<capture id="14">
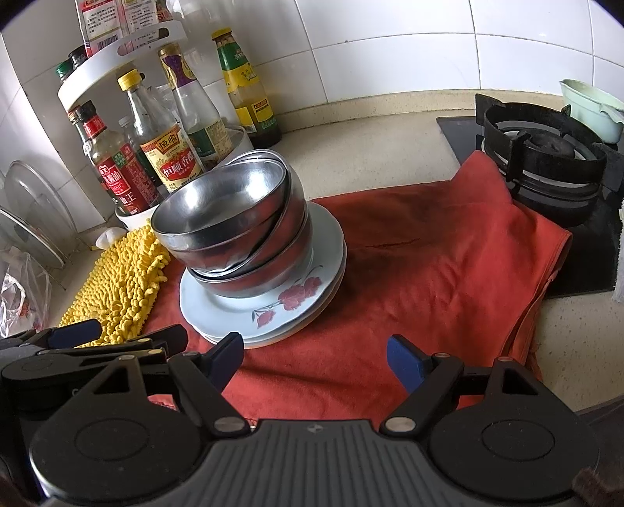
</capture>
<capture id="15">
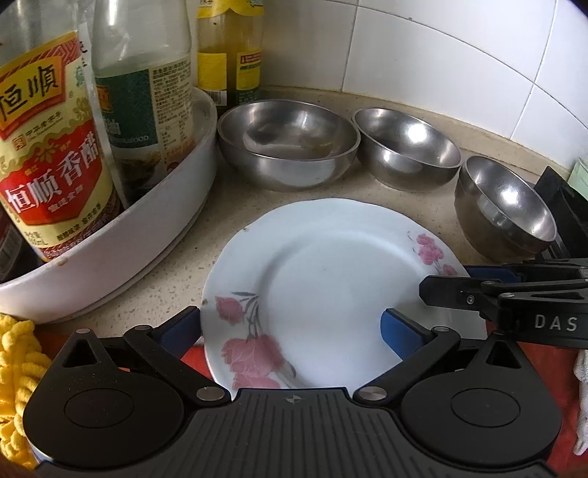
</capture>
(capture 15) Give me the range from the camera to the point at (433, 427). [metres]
0.045
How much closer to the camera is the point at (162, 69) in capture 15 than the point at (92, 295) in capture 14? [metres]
0.265
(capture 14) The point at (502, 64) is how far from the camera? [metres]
0.379
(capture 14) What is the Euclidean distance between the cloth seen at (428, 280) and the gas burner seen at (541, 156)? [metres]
0.213
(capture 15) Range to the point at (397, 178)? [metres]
0.222
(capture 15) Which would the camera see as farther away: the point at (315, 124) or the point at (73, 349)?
point at (315, 124)
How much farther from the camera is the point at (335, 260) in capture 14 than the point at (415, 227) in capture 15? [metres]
0.046
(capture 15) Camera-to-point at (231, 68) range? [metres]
0.214
